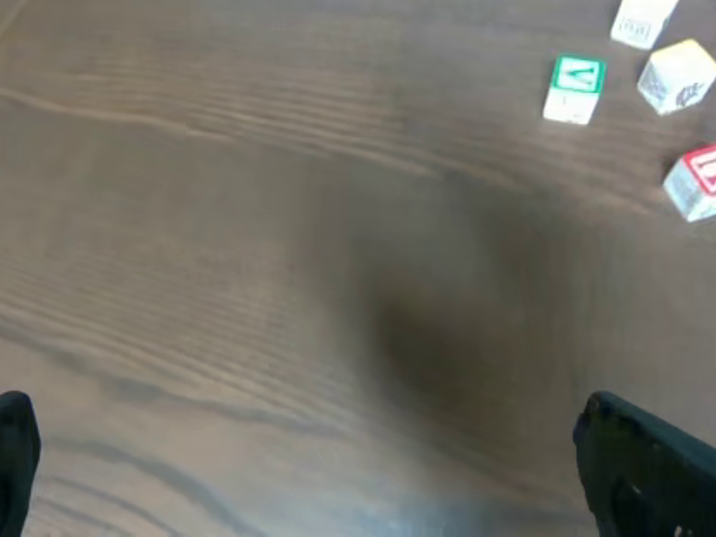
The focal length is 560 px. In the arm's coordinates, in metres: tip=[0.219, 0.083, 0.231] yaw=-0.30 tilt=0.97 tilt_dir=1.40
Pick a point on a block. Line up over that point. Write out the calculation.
Block: at (713, 178)
Where the gripper would land: (379, 502)
Gap right in the image ≈ 0.201 m
Gap up in the image ≈ 0.163 m
Image right, in the arm's axes = (cos(yaw), sin(yaw)) = (cos(-0.30), sin(-0.30)) = (0.955, -0.296)
Image up, in the arm's axes = (-sin(yaw), cos(yaw)) = (0.296, 0.955)
Move = gap right * image right + gap up * image up = 0.201 * (0.955, -0.296) + 0.163 * (0.296, 0.955) = (0.240, 0.096) m
Goal = tip + move = (0.219, 0.083) + (0.240, 0.096) = (0.459, 0.179) m
Distance to move = sqrt(0.240^2 + 0.096^2) = 0.258 m
Already lined up (within 0.02 m)? 0.258 >= 0.02, so no
